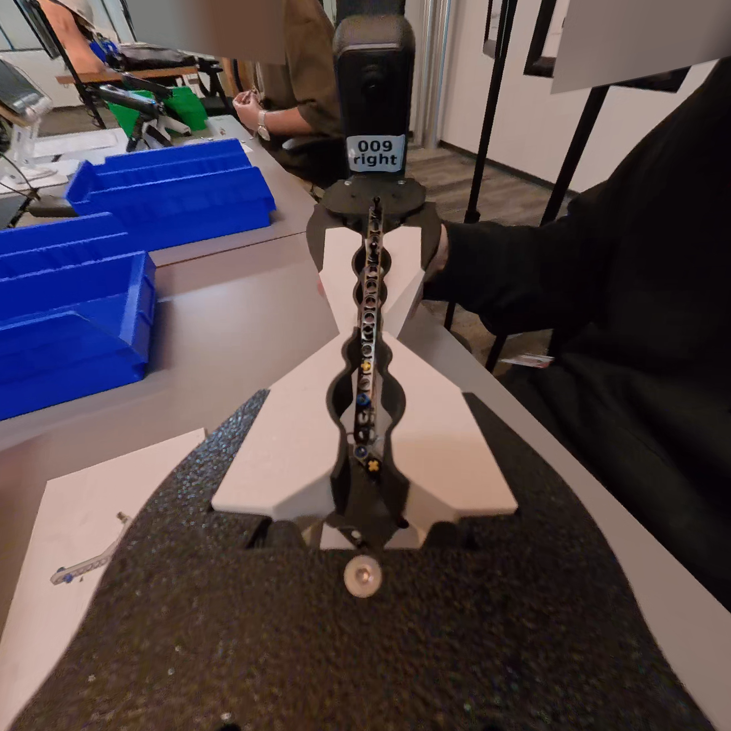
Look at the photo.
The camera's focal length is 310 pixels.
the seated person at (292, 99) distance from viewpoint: 36 in
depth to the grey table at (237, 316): 16 in
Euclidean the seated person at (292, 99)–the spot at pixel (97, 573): 46 in
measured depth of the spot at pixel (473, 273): 12 in
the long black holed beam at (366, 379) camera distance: 5 in
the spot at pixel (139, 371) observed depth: 13 in
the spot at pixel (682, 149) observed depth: 10 in
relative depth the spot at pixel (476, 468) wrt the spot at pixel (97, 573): -6 in
